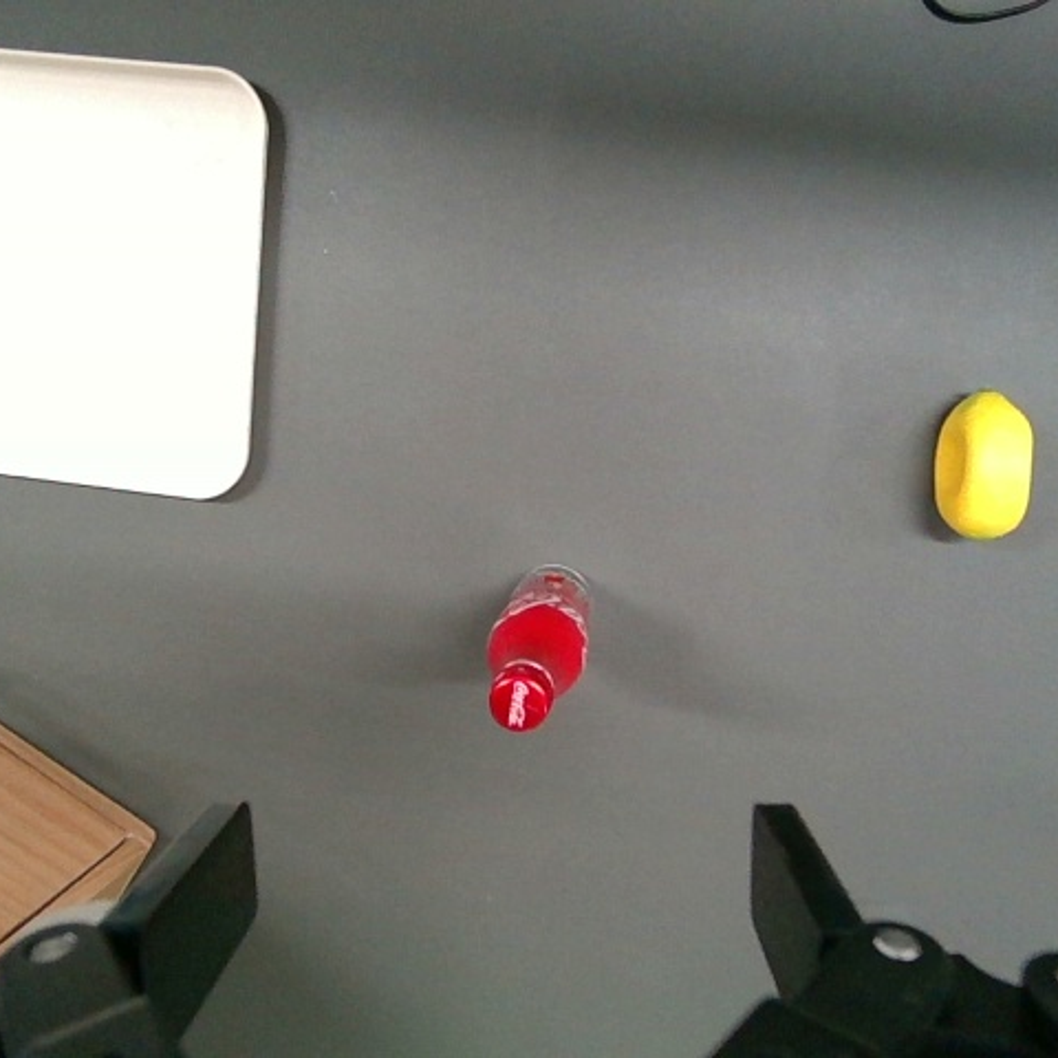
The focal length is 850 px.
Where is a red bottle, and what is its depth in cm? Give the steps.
Location: (538, 644)
Edges: (488, 645), (584, 651)
Span in the image = sqrt((584 - 488)^2 + (651 - 645)^2) = 96 px
Actual span: about 4.9 cm
Depth = focal length * actual span / span in the image = 850 * 4.9 / 96 = 43.4 cm
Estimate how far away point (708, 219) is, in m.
0.52
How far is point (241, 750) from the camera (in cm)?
59.7
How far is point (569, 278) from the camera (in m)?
0.53
